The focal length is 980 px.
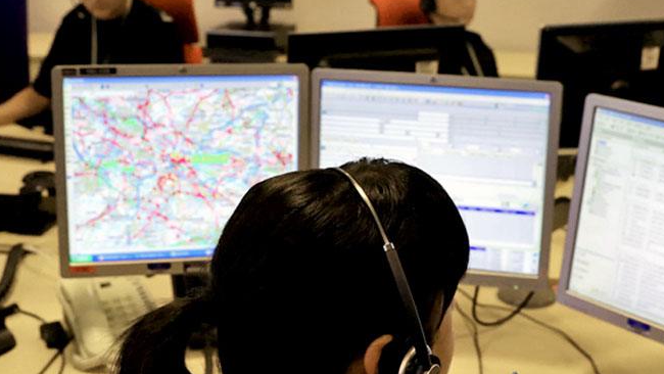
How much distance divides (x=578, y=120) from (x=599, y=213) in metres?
0.69

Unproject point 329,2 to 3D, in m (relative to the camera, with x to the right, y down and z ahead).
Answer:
(-0.01, -0.89, 4.71)

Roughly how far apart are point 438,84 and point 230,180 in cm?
38

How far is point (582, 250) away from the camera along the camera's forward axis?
5.14ft

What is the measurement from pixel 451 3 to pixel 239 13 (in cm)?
148

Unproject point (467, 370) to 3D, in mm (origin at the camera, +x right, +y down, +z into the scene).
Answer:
(222, 301, 1601)

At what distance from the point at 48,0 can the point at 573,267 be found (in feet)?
12.9

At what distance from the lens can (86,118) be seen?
1.60m

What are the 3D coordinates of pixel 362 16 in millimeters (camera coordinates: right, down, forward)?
(146, -821, 4727)

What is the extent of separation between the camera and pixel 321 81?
1633 mm

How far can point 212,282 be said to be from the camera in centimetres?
90

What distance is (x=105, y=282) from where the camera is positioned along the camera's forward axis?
182cm

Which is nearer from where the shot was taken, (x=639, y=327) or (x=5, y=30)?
(x=639, y=327)

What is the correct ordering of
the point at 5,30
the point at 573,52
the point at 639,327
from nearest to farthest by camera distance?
the point at 639,327 → the point at 573,52 → the point at 5,30

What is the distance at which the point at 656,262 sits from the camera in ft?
4.83

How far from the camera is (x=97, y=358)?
63.0 inches

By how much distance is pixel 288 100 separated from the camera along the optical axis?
1652mm

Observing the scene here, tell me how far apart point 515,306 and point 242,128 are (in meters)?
0.62

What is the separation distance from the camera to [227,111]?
5.37 feet

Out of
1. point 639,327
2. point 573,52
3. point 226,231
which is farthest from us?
point 573,52

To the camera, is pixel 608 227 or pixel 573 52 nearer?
pixel 608 227

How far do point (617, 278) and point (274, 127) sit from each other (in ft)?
2.01

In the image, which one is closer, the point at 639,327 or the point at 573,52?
the point at 639,327
